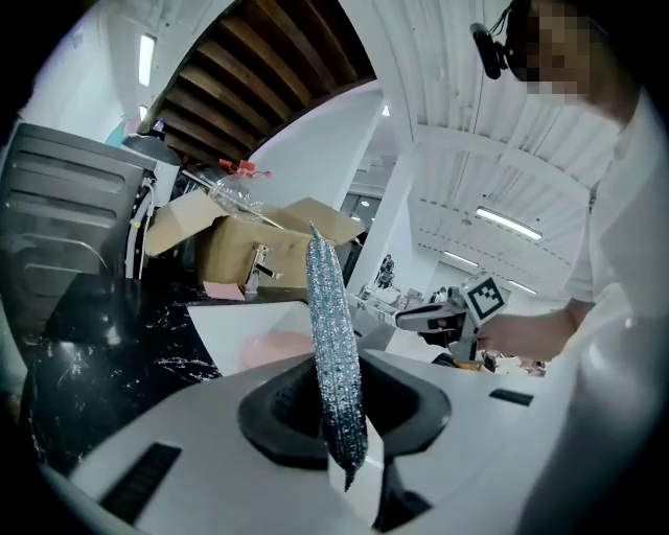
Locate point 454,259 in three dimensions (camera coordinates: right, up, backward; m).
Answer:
(3.823, 0.359, -4.464)

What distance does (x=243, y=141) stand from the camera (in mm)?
1380

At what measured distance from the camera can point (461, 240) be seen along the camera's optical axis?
3.630 m

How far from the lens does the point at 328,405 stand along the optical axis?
0.217ft

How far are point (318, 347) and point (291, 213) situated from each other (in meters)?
1.092

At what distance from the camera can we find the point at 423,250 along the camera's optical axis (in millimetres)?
5211

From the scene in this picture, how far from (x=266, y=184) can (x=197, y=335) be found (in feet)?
5.940

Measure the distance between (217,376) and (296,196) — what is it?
1388 mm

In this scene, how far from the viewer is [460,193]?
213.8cm

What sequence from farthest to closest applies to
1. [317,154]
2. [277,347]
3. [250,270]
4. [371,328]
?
[317,154], [371,328], [250,270], [277,347]

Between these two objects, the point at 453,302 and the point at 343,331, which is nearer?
the point at 343,331

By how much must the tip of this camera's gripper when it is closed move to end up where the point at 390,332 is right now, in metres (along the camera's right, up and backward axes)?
(0.224, -0.219, -0.533)

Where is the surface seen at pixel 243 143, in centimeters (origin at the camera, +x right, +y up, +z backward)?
(-111.5, 150.7, -139.7)

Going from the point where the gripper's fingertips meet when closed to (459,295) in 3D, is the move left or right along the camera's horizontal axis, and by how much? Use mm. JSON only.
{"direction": "right", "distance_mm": 209}

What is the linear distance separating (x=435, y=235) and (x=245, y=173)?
5.017 metres

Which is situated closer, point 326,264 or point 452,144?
point 326,264

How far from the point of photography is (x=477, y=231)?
9.130 ft

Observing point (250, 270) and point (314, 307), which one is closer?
point (314, 307)

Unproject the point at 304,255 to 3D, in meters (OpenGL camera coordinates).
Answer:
(-0.146, 0.068, -0.696)

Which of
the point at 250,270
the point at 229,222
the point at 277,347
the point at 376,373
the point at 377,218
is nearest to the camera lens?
the point at 376,373

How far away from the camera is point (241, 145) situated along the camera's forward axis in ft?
4.765

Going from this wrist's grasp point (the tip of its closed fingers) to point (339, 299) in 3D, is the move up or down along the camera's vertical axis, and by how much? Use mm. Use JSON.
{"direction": "up", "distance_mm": 37}

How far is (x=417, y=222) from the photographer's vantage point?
4.012 m

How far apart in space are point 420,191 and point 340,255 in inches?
95.08

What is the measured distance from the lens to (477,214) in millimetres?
2332

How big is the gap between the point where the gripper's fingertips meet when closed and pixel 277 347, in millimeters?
272

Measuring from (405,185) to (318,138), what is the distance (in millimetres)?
1132
